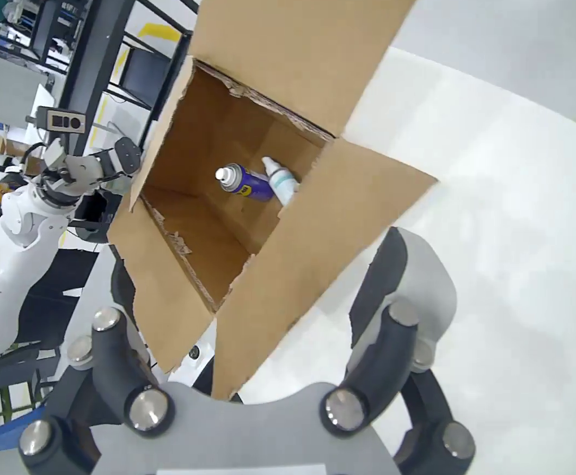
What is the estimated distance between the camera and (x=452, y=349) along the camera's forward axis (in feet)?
1.059

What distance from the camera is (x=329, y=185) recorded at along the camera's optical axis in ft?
0.779

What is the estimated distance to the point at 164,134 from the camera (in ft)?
1.180

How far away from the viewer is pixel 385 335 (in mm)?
71

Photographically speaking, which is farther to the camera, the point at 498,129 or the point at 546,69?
the point at 546,69

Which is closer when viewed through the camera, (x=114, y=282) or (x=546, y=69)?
(x=114, y=282)

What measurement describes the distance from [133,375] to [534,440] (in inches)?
15.66

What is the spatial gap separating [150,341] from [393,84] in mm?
492

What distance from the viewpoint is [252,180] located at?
405mm

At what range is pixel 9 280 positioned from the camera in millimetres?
429

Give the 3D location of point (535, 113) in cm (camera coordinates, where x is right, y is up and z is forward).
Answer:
(26.8, 13.1, 27.9)

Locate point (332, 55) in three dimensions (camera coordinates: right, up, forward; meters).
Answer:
(0.040, 0.160, 0.224)

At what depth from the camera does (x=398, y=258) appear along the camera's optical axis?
8.8 centimetres

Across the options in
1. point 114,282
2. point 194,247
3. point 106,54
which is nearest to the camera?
point 114,282

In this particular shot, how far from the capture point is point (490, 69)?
0.786 metres

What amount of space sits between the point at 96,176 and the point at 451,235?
0.504 m

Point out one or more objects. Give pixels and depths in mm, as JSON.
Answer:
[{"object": "spray can", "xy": [245, 186], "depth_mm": 399}, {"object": "small white bottle", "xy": [283, 184], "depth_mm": 390}]

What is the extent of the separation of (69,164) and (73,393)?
0.407 meters
